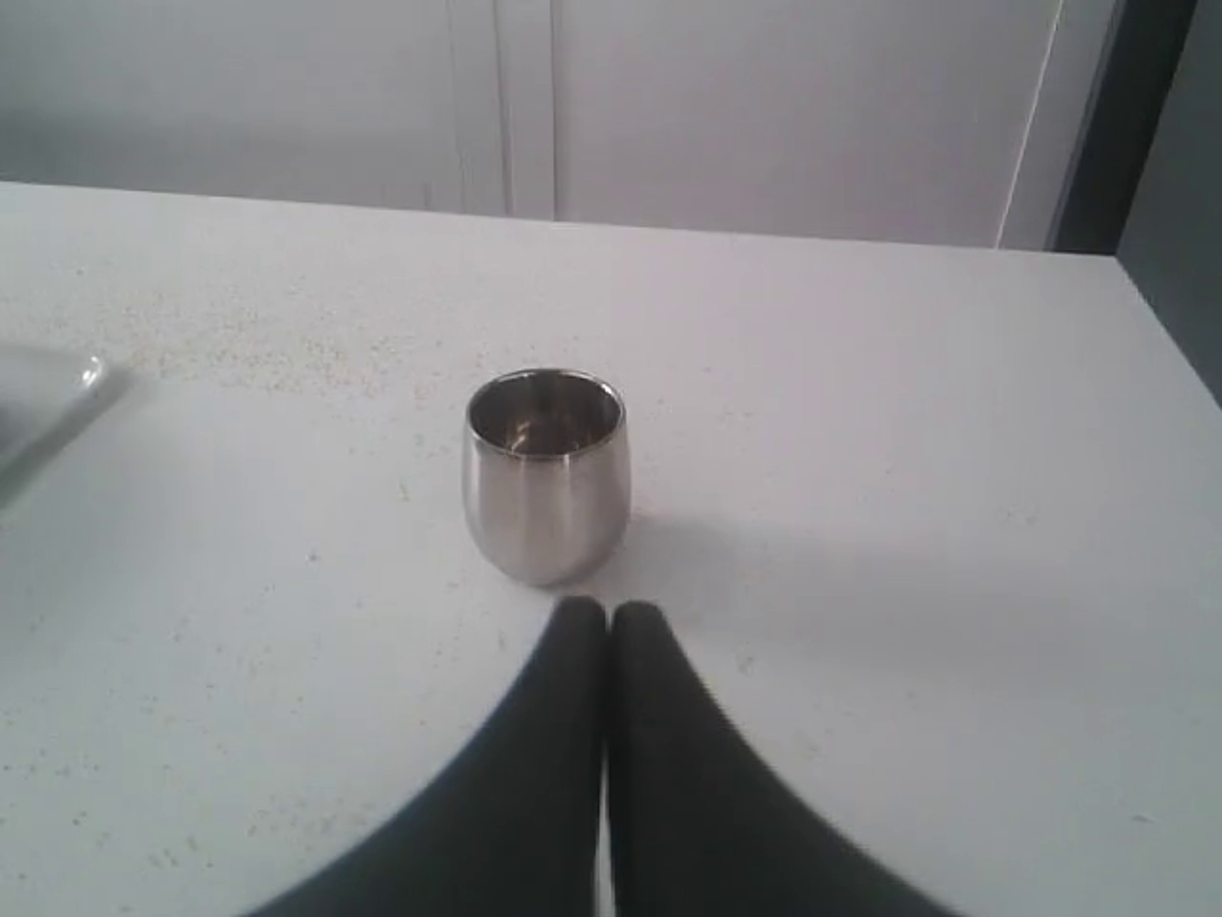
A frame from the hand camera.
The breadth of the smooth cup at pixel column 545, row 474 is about 7 centimetres.
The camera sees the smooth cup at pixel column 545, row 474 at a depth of 39 centimetres.
